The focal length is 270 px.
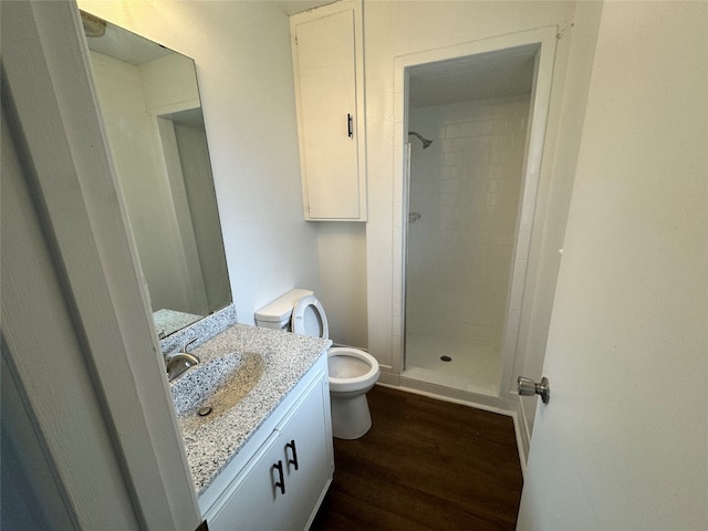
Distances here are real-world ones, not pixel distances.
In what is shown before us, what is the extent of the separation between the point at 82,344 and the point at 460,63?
1.86 metres

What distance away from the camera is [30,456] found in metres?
0.24

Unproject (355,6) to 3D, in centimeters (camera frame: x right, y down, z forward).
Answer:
(1, -140, 147)

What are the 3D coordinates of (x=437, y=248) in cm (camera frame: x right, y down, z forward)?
(79, -16, 255)

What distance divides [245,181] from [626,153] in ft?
4.61

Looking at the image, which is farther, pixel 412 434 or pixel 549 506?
pixel 412 434

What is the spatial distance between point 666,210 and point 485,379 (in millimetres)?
1970

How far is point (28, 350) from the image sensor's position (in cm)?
23

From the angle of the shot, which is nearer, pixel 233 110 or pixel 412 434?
pixel 233 110

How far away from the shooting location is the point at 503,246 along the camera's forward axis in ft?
7.57

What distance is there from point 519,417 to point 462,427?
0.34 meters

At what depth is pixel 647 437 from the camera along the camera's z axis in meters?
0.35

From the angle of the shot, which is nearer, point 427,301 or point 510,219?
point 510,219

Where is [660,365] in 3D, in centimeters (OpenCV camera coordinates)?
(38, 12, 34)

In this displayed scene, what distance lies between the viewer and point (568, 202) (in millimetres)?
1058

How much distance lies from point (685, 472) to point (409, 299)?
249 centimetres

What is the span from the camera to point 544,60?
1256 mm

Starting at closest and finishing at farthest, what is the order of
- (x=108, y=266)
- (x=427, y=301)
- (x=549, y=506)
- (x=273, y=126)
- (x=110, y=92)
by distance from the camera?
(x=108, y=266)
(x=549, y=506)
(x=110, y=92)
(x=273, y=126)
(x=427, y=301)

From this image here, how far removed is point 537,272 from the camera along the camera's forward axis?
1.45 m

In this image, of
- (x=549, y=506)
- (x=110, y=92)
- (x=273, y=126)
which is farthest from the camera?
(x=273, y=126)

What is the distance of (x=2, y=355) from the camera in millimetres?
215

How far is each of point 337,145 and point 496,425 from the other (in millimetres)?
2010

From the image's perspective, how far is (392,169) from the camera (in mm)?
1634
